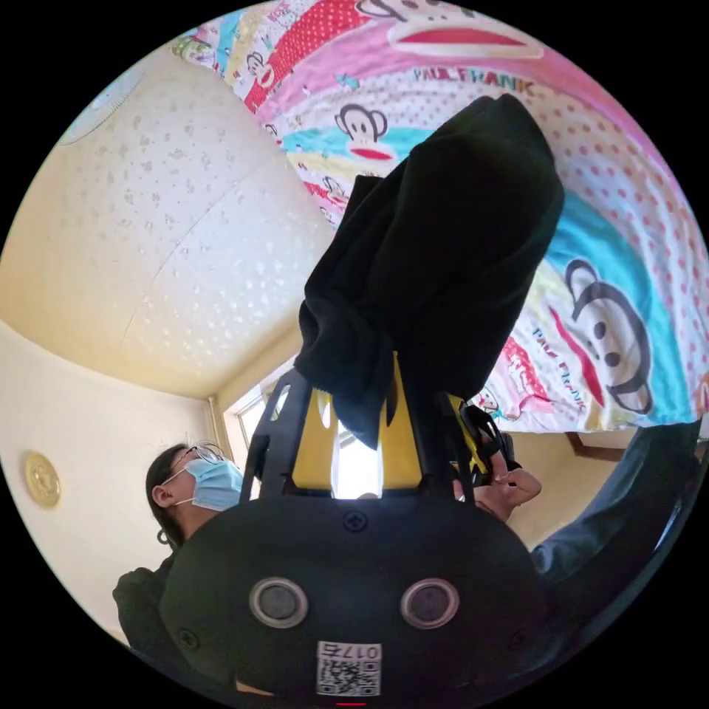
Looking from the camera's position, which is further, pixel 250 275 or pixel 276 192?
pixel 250 275

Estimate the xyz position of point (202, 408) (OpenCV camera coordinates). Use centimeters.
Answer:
(-193.1, 60.0, 213.0)

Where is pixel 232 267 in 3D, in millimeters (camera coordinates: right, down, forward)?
(-867, -653, 1204)

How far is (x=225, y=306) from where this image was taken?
1.422 meters

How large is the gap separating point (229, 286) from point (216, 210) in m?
0.581

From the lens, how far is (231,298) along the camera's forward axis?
1.400 meters

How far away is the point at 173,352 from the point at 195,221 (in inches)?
47.22

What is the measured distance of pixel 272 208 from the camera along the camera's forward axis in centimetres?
102.2

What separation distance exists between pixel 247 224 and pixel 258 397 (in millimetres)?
1796

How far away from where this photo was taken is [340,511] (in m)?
0.045

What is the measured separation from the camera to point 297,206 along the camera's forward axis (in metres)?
1.085

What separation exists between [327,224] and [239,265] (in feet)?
2.280

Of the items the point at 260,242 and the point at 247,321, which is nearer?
the point at 260,242

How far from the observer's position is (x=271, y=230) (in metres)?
1.139

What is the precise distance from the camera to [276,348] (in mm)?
2016

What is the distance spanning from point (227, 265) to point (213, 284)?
0.602 feet

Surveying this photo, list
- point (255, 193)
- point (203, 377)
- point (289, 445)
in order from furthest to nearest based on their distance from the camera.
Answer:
point (203, 377)
point (255, 193)
point (289, 445)

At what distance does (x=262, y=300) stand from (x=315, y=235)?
0.678m

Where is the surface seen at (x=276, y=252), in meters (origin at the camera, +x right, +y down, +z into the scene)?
(-0.571, -0.781, 1.296)

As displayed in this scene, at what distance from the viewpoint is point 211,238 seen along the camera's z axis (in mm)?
963

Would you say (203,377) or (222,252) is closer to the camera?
(222,252)

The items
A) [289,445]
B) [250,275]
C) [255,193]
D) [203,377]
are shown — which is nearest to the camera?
[289,445]

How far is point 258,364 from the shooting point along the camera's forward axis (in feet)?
6.744
